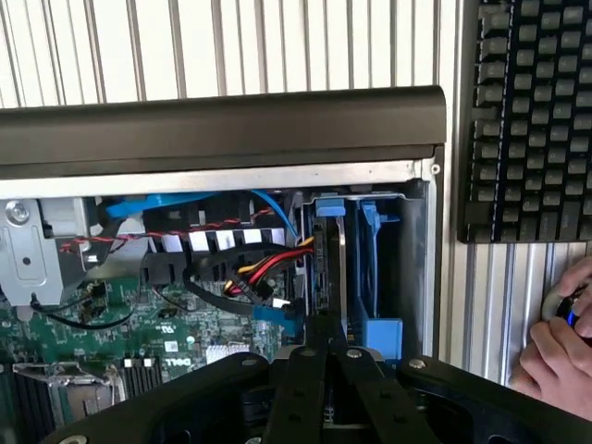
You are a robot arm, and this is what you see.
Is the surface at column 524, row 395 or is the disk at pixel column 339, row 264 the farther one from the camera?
the disk at pixel column 339, row 264
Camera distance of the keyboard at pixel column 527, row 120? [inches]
roughly 12.4 in
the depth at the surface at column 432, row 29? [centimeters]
roughly 34.0 cm
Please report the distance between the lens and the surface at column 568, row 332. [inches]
roughly 13.8 in
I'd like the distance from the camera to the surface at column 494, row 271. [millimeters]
roughly 378 mm
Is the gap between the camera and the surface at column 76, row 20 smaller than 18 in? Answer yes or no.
yes
